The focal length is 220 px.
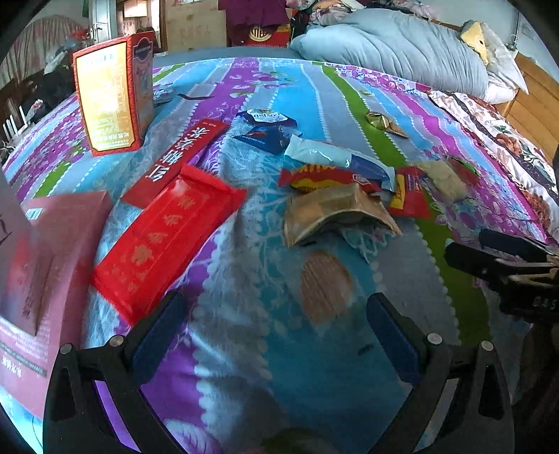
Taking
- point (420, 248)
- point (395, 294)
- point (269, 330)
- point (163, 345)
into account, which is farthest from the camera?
point (420, 248)

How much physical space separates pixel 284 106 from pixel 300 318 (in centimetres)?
28.7

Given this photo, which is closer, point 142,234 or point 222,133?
point 142,234

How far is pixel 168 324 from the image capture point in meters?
0.078

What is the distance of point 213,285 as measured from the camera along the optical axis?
108 mm

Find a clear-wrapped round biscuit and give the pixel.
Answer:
(325, 286)

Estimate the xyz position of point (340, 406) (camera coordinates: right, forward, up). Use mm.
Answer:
(30, 75, -86)

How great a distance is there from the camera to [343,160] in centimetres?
17.8

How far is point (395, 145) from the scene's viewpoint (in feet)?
0.829

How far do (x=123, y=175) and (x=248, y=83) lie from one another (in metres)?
0.304

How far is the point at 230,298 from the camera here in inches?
4.17

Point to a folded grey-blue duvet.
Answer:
[392, 53]

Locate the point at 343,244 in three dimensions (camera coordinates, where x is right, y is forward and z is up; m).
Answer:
(0.042, 0.139, -0.012)

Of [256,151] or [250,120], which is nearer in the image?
[256,151]

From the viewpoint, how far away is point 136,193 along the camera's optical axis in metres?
0.144

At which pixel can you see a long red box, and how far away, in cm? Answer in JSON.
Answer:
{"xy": [180, 156], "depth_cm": 16.8}

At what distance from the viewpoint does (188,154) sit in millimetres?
170

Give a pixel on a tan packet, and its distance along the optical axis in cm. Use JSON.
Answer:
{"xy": [335, 212], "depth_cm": 12.5}

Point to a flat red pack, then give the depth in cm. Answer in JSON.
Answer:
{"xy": [166, 237], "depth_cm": 11.6}

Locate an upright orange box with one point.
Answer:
(109, 96)

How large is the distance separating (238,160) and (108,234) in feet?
0.408

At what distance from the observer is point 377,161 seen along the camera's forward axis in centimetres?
19.0

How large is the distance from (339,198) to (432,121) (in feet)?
1.521
